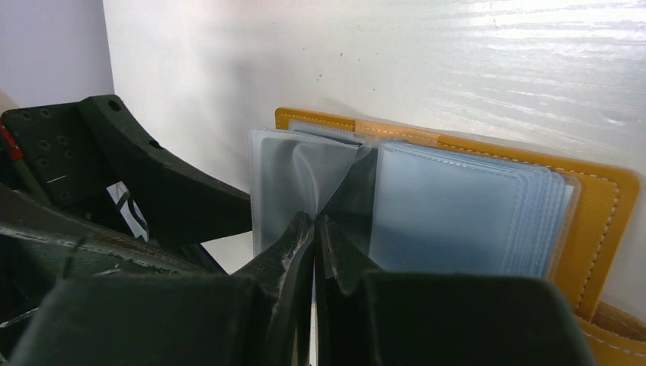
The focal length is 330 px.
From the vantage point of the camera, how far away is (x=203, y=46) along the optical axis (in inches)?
10.31

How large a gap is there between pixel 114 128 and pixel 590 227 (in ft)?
0.701

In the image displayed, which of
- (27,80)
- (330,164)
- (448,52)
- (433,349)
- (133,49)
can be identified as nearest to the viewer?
(433,349)

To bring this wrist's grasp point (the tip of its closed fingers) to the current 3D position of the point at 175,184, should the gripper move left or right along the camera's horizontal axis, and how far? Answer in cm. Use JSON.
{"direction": "left", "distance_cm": 7.8}

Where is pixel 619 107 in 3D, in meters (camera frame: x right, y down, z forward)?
(0.083, -0.021, 0.090)

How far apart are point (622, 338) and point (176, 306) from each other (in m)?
0.125

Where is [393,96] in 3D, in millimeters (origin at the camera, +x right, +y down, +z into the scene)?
(32, -37, 143)

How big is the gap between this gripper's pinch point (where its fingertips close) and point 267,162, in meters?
0.035

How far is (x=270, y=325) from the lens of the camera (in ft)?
0.147

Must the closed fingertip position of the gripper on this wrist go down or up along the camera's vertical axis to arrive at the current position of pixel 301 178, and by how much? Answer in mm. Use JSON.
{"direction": "up", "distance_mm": 20}

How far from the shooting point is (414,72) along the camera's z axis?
13.3cm

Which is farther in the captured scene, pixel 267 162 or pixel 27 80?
pixel 27 80

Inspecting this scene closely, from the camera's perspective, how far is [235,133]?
0.251 meters

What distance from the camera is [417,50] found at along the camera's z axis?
0.131 m

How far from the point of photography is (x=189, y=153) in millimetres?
329

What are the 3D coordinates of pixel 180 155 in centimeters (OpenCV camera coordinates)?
(-14.9, -2.8, 35.0)

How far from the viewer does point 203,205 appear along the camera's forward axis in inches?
7.21

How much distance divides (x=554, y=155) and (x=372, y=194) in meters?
0.067

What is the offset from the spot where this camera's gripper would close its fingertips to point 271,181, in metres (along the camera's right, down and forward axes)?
(-0.020, -0.019, 0.004)

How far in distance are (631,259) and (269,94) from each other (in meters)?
0.186

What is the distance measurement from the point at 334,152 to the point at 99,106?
5.31 inches

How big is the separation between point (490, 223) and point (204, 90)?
0.245 meters

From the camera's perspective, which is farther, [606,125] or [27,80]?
[27,80]

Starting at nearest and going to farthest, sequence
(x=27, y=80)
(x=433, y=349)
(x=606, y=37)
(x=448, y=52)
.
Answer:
(x=433, y=349) < (x=606, y=37) < (x=448, y=52) < (x=27, y=80)

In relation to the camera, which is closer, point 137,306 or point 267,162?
point 137,306

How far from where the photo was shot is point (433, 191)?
0.408ft

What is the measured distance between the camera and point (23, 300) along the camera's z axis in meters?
0.126
